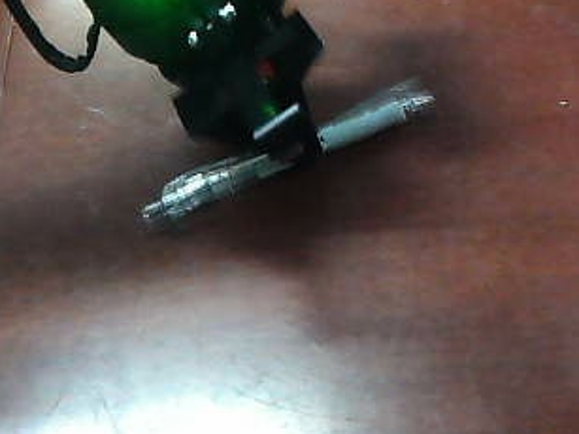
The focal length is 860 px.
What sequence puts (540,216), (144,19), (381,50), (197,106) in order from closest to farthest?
(144,19) → (197,106) → (540,216) → (381,50)

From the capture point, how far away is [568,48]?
414 mm

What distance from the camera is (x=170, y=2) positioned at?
11.36 inches

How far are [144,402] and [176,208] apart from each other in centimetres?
8.6

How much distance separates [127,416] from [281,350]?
0.217 feet

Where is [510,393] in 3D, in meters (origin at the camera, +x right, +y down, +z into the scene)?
(0.084, 0.067, 0.335)

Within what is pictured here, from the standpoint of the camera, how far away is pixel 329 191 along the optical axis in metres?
0.385

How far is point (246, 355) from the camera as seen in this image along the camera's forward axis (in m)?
0.350

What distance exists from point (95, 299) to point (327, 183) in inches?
4.48

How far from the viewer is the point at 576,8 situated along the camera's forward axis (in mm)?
426

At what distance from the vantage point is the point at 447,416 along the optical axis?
13.11 inches

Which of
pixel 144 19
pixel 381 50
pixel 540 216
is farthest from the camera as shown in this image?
pixel 381 50

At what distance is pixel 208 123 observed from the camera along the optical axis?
32.7 centimetres

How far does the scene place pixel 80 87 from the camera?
426 millimetres

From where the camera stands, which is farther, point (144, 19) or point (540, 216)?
point (540, 216)

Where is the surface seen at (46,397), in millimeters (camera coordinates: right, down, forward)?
(-98, 72, 348)

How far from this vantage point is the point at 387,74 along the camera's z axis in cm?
41.5

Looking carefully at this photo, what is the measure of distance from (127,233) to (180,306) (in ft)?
0.147

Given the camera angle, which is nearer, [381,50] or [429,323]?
[429,323]

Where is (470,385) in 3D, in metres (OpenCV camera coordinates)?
(0.070, 0.065, 0.338)

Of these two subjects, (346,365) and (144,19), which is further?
(346,365)

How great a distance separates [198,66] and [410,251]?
12.2 centimetres
